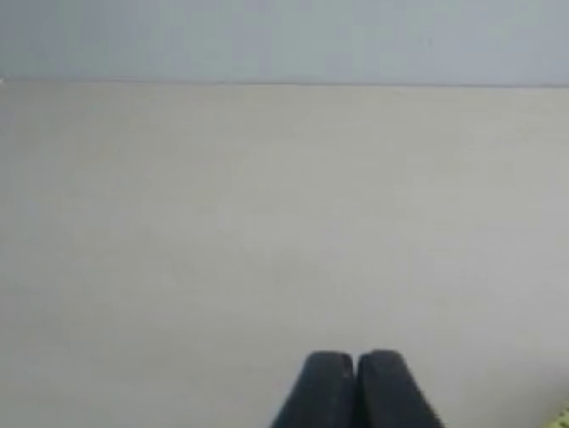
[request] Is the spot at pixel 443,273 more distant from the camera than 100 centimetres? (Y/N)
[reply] N
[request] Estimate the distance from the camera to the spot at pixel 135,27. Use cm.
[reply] 90.8 centimetres
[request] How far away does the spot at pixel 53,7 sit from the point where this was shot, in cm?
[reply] 95.0 centimetres
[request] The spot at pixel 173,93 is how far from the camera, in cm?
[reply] 89.4 centimetres
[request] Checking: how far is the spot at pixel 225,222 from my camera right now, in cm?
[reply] 66.2 centimetres
